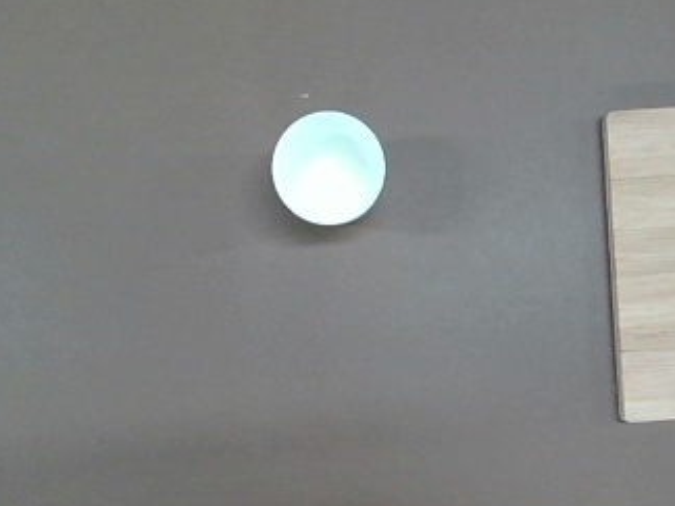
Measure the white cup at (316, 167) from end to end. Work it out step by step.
Physical size ≈ 7.9 cm
Edge pixels: (271, 167), (384, 167)
Size in pixels = 384 − 271 = 113 px
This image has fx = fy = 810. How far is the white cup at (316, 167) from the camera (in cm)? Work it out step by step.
Depth = focal length × physical size ÷ size in pixels = 810 × 7.9 ÷ 113 = 56.6 cm
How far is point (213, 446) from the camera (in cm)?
63.5
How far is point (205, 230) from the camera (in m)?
0.626
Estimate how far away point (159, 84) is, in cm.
61.9
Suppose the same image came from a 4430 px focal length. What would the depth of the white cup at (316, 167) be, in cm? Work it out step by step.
Depth = focal length × physical size ÷ size in pixels = 4430 × 7.9 ÷ 113 = 309.7 cm
